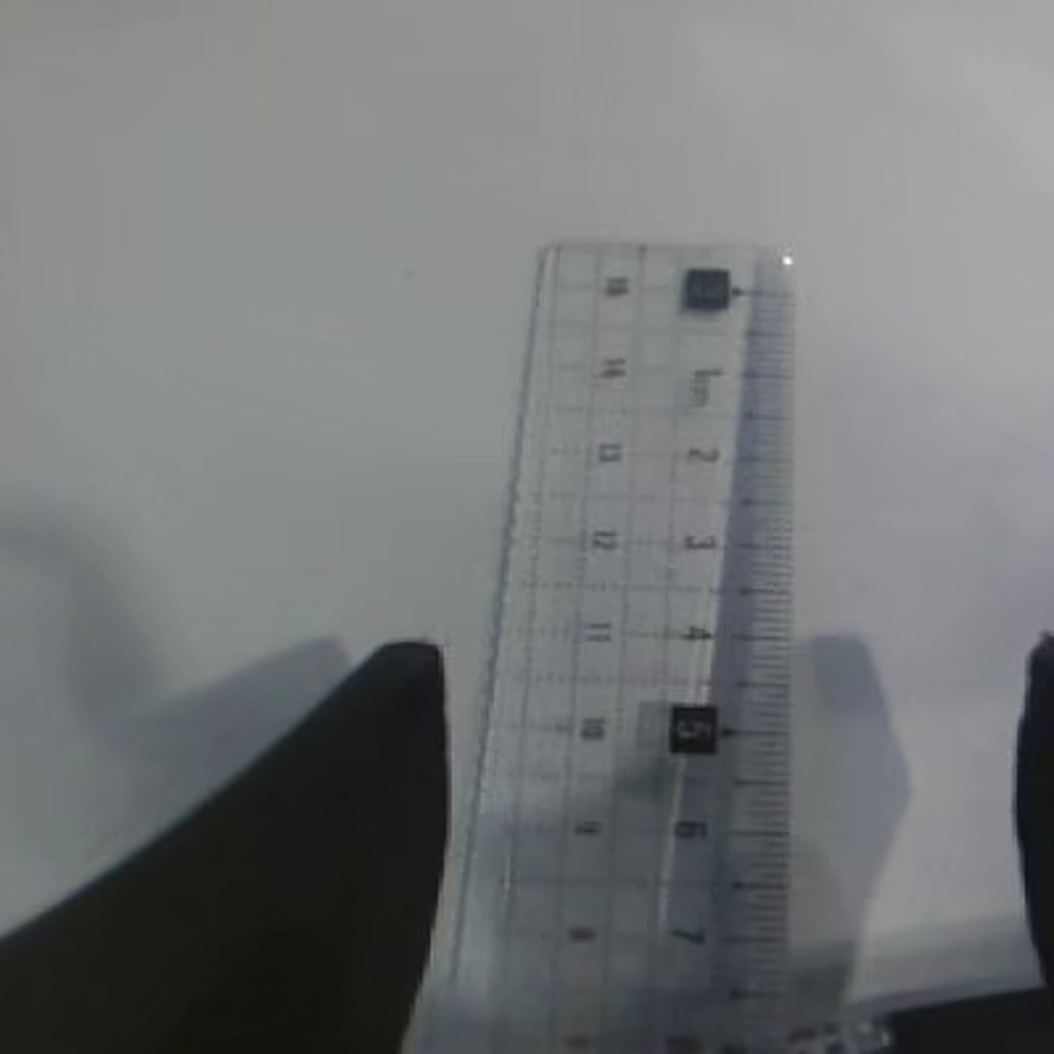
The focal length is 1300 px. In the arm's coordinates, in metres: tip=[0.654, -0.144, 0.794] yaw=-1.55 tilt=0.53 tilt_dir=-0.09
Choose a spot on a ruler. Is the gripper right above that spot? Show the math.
Ruler: pixel (619, 862)
Where the gripper would land: (718, 712)
Gap right in the picture: about -0.010 m
Gap up in the picture: about -0.016 m
Picture right, in the arm's axes = (cos(yaw), sin(yaw)) = (cos(-1.55), sin(-1.55)) = (0.021, -1.000)
Picture up, in the arm's axes = (-sin(yaw), cos(yaw)) = (1.000, 0.021)
Move = gap right * picture right + gap up * picture up = -0.010 * (0.021, -1.000) + (-0.016) * (1.000, 0.021) = (-0.016, 0.010) m
New position = tip + move = (0.654, -0.144) + (-0.016, 0.010) = (0.638, -0.134) m
Length of the move = sqrt((-0.016)^2 + 0.010^2) = 0.019 m
Lined up (within 0.02 m)? 0.019 < 0.02, so yes
